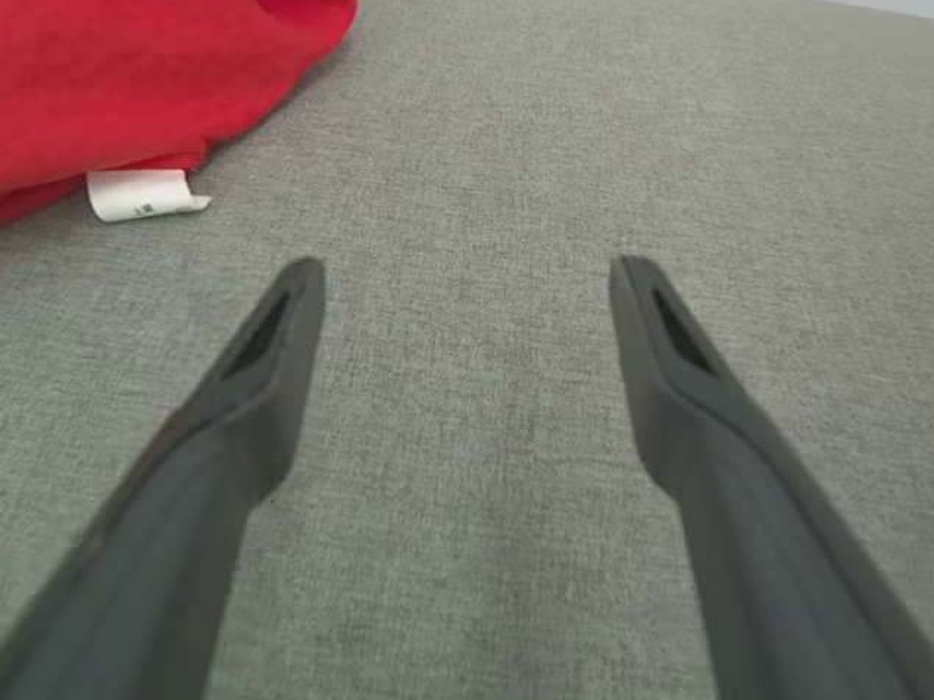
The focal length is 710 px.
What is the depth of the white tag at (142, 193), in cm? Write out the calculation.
True span ≈ 2.7 cm
Endpoints: (88, 199), (190, 189)
Span in the image = √((190 − 88)² + (199 − 189)²) = 102 px
Depth = focal length × true span / span in the image = 710 × 2.7 / 102 = 18.8 cm
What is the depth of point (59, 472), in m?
0.150
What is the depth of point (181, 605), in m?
0.066
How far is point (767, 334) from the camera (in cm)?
18.5
